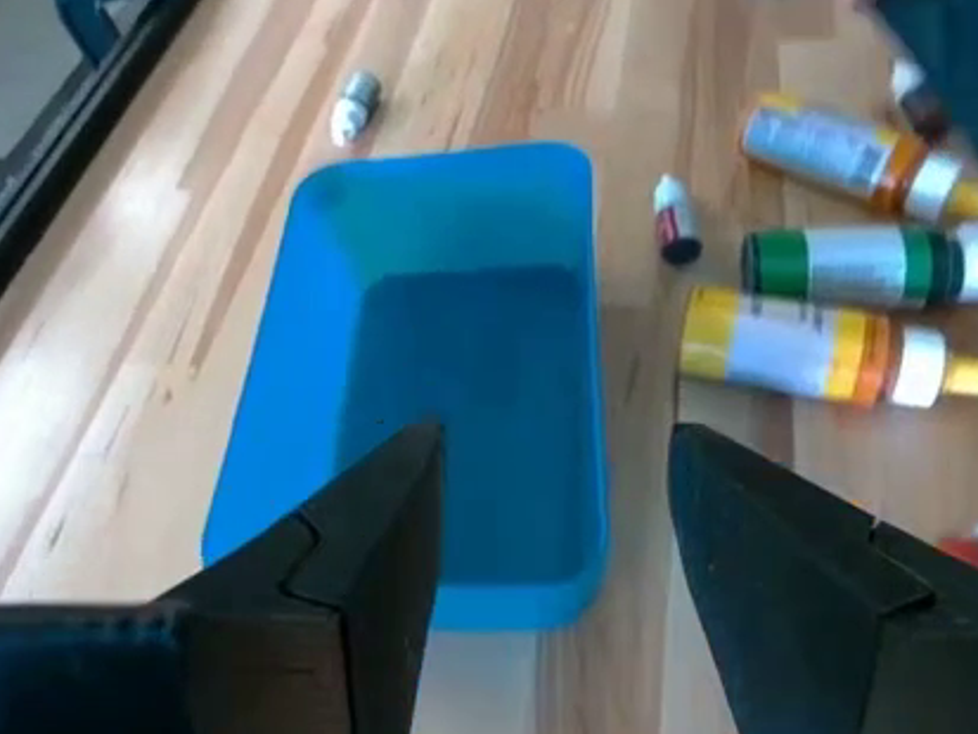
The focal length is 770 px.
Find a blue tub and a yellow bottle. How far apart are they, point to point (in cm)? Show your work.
Blue tub: at (432, 299), depth ≈ 36.2 cm
Yellow bottle: at (794, 346), depth ≈ 28.4 cm
Gap across the image ≈ 14.3 cm
Depth gap = 36.2 - 28.4 = 7.8 cm
Distance = √(gap across the image² + depth gap²) = √(14.3² + 7.8²) = 16.3 cm
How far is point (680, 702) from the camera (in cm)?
25.0
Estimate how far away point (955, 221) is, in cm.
32.8
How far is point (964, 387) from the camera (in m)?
0.28
